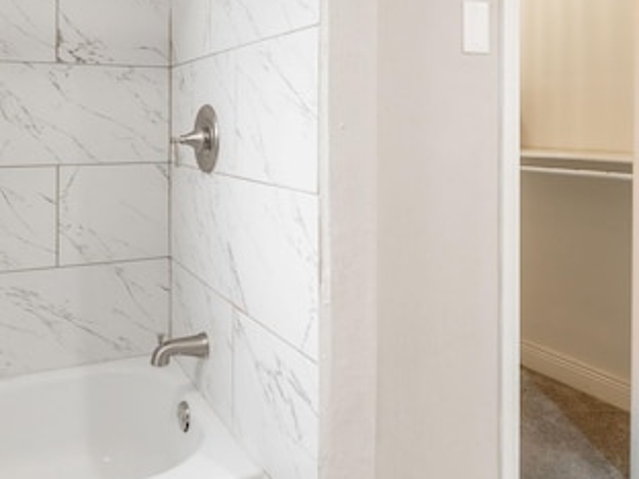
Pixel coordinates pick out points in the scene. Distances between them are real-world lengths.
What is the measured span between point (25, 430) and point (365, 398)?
1.18 metres

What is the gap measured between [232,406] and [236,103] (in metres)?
0.75

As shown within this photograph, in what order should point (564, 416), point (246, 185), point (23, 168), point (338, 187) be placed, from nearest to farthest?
point (338, 187) < point (246, 185) < point (23, 168) < point (564, 416)

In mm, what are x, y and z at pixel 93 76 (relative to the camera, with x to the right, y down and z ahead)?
(-708, -509, 1961)

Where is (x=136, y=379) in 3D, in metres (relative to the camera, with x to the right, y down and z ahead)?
(-0.57, 0.43, 2.05)

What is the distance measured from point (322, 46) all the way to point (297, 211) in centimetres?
33

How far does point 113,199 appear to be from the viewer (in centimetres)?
206

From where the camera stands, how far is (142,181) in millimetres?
2097

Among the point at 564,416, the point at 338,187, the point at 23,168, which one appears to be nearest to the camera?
the point at 338,187

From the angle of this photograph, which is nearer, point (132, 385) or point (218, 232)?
point (218, 232)

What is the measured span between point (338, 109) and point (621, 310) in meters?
2.05

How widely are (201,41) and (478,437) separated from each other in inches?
49.9

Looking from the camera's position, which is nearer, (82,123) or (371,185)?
(371,185)

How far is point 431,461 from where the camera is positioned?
5.39ft

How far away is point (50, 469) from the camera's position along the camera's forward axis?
6.48ft

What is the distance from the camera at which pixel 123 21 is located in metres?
1.98

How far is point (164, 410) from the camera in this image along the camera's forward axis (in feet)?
6.53

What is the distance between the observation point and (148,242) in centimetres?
214

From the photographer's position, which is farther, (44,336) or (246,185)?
(44,336)

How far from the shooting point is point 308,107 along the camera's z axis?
123 centimetres

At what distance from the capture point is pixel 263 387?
150 cm

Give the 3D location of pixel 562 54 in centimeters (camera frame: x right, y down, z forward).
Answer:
(109, -85, 296)

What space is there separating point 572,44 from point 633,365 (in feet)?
4.80
